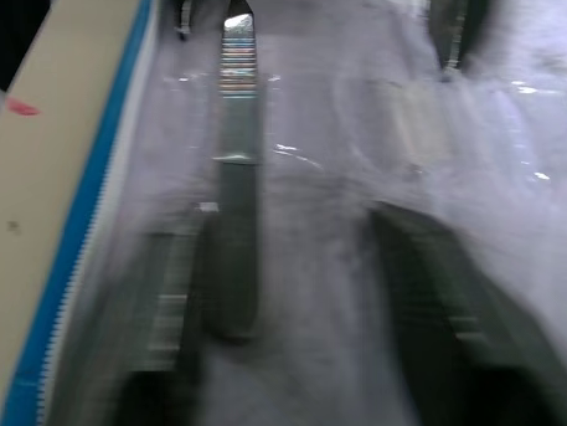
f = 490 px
Input: Is the distance from the camera to pixel (272, 337) greater than the distance to pixel (197, 159)?
Output: no
Input: Can you tell if pixel (491, 55) is closer to the camera than pixel (343, 367)?
Output: no
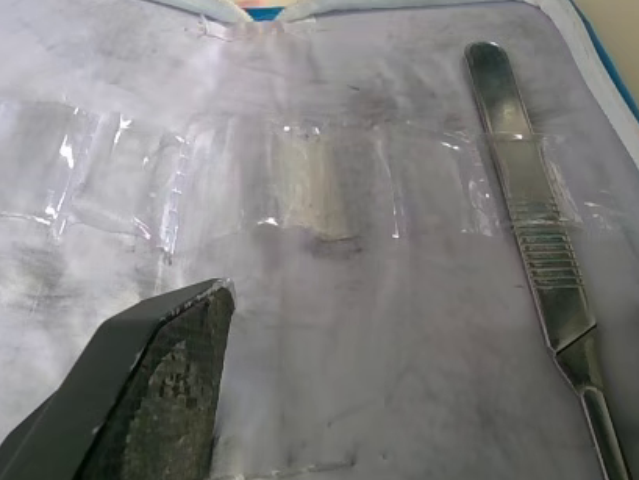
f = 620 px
Input: Can you tell if pixel (232, 72) is closer to the camera than pixel (199, 305)?
Output: no
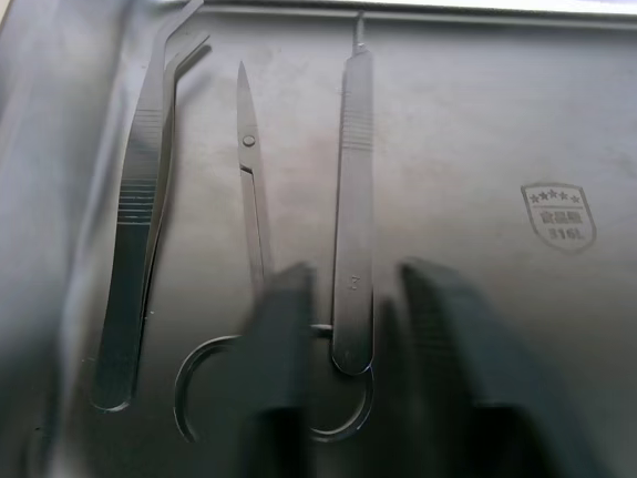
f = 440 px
Input: Can you tell if pixel (158, 407) is closer to the camera than pixel (71, 100)?
Output: yes
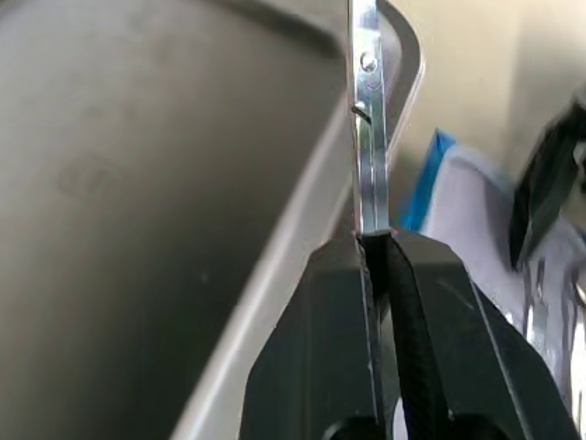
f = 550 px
Input: Can you tell if pixel (32, 234) is closer to the camera than pixel (285, 37)?
Output: yes
